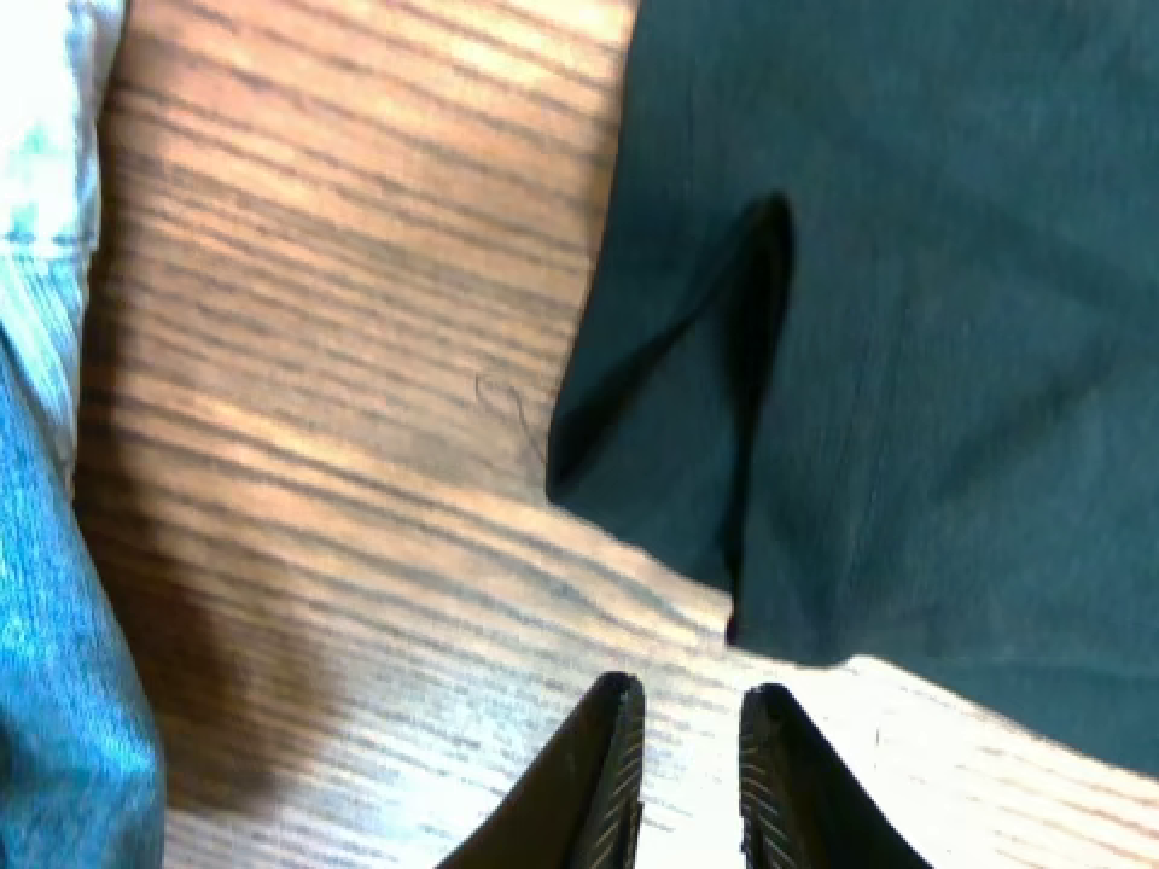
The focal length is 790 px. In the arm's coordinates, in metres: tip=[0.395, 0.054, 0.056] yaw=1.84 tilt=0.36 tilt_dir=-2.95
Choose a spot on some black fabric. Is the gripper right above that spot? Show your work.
Black fabric: pixel (1015, 389)
Going straight down, the gripper lands at: (683, 572)
Error right in the image: about 0.064 m
Error up in the image: about 0.037 m
Image right, in the arm's axes = (cos(yaw), sin(yaw)) = (cos(1.84), sin(1.84)) = (-0.266, 0.964)
Image up, in the arm's axes = (-sin(yaw), cos(yaw)) = (-0.964, -0.266)
Move = error right * image right + error up * image up = 0.064 * (-0.266, 0.964) + 0.037 * (-0.964, -0.266) = (-0.053, 0.052) m
Target = tip + move = (0.395, 0.054) + (-0.053, 0.052) = (0.342, 0.106) m
Length of the move = sqrt((-0.053)^2 + 0.052^2) = 0.074 m
Lined up (within 0.02 m)? 0.074 >= 0.02, so no
